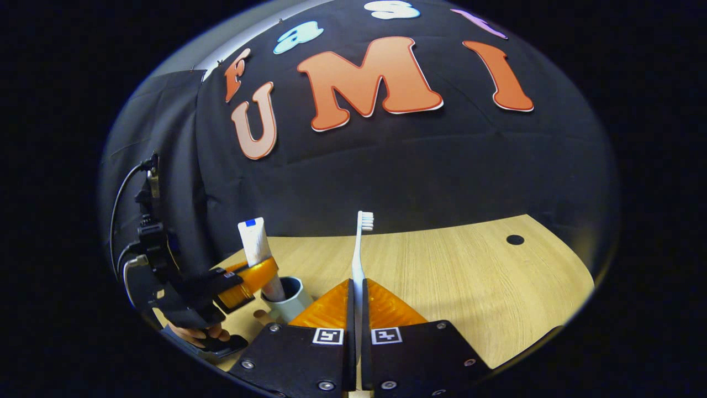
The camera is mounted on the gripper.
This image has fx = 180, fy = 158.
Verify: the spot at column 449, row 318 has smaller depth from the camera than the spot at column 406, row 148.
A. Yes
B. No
A

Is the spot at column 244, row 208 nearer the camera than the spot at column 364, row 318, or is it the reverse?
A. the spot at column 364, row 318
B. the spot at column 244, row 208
A

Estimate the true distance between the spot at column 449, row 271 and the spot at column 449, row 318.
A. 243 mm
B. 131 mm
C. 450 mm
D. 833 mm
B

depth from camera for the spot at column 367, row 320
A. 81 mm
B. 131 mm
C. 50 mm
A

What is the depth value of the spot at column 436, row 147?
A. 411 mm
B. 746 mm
A

